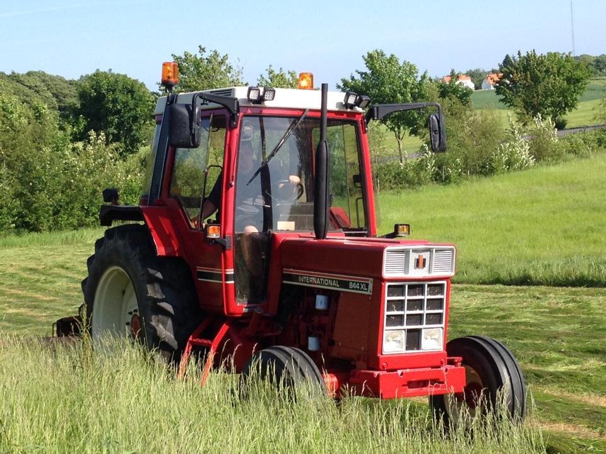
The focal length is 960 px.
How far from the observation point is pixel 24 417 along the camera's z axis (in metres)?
5.02

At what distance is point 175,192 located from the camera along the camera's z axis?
24.8 feet

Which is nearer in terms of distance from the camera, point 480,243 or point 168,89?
point 168,89

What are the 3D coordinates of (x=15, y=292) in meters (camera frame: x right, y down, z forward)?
(-4.48, 1.03, 15.02)

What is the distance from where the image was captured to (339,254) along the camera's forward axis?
6.37 m

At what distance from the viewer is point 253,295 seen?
6996 mm

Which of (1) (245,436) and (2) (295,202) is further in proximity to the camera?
(2) (295,202)

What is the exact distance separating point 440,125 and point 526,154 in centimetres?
3077

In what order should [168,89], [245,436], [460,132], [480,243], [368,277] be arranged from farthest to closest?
[460,132]
[480,243]
[168,89]
[368,277]
[245,436]

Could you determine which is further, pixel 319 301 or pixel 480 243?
pixel 480 243

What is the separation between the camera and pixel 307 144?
714 centimetres

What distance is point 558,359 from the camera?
8594 mm

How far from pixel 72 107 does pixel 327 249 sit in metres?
52.9

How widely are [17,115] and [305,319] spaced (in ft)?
107

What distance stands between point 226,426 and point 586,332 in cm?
605

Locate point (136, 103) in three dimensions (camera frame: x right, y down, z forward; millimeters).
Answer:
(-9731, -7230, 56125)

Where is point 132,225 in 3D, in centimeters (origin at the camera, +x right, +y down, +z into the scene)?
(-137, -1, 774)

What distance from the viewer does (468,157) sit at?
36.0 metres

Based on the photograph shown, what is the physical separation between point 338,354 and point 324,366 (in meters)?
0.15

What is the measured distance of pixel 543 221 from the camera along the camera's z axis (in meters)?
22.8

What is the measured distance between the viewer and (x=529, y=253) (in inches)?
691

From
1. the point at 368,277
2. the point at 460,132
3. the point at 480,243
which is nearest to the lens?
the point at 368,277

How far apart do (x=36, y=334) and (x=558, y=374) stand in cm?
557
